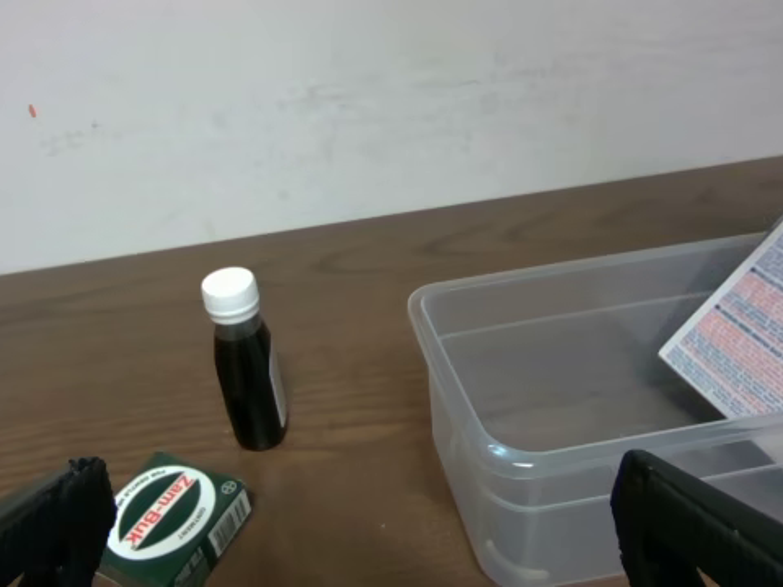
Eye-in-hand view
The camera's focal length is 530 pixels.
To be placed on the white cap seen at (227, 286), does the green Zam-Buk box seen at (185, 507) have to go down or up in the frame?
up
Moving left or right — which one takes the gripper away from the green Zam-Buk box seen at (185, 507)?
right
Hey, are your fingertips off to the left of the white cap seen at (227, 286)?
no
In the direction the gripper is pointing, would moving 7 cm leave the fingertips short of the green Zam-Buk box seen at (185, 507)?
yes
